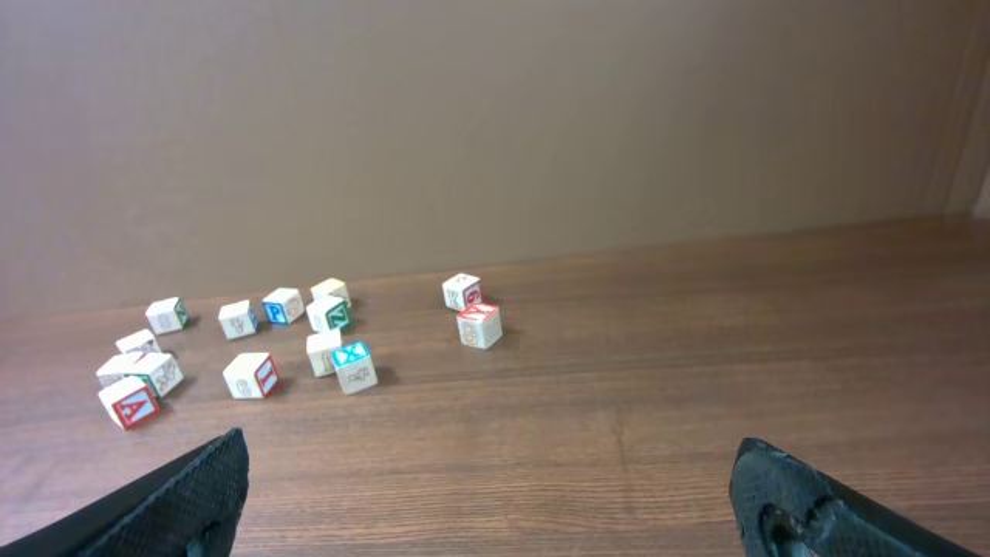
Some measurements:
* **distance from fingertips to the pale cube at x=325, y=341:** 0.397 m
* **the horse cube at x=351, y=356 L/R:** Left
* **the horse cube at x=351, y=356 observed depth:** 0.426 m
